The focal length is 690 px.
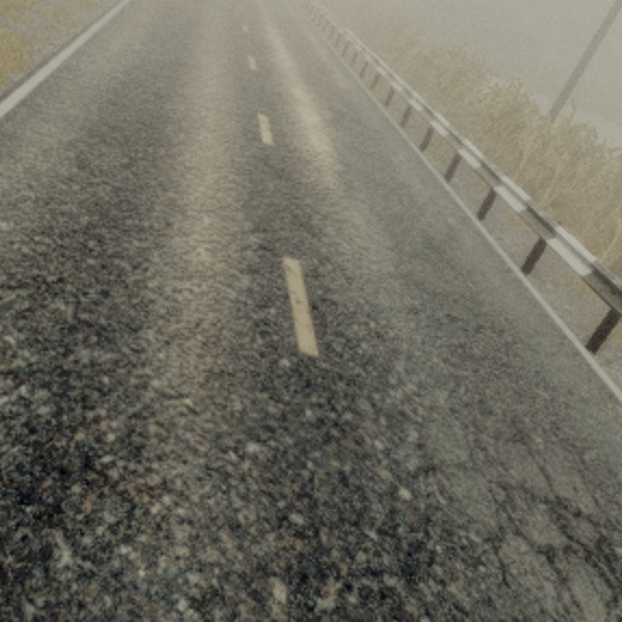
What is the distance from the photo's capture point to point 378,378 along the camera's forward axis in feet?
19.1

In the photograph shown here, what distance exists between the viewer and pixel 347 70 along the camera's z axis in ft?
72.3

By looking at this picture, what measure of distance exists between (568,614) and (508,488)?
3.27 feet

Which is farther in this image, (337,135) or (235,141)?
(337,135)

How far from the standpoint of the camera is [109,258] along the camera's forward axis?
19.0 feet

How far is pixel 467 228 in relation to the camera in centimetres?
1107

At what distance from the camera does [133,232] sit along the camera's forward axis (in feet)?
20.9

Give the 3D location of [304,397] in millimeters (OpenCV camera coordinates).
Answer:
(-83, 614, 5142)

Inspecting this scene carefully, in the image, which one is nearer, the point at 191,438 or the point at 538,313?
the point at 191,438

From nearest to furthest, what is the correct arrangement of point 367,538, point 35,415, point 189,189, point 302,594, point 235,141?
point 302,594 < point 35,415 < point 367,538 < point 189,189 < point 235,141

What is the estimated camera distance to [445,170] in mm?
15003

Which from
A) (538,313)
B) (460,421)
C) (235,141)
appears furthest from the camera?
(235,141)

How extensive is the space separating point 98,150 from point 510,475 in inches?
221

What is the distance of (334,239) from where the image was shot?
8204 millimetres

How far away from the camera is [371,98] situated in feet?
61.8

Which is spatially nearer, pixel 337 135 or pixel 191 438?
pixel 191 438

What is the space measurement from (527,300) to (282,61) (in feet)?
38.3

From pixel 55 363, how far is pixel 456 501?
2.79m

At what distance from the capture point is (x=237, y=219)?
757 cm

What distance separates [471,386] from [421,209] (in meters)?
5.05

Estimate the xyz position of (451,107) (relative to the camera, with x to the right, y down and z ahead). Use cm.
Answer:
(339, -517, 1791)

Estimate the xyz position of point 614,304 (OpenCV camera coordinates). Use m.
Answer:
(3.28, -0.11, 8.37)
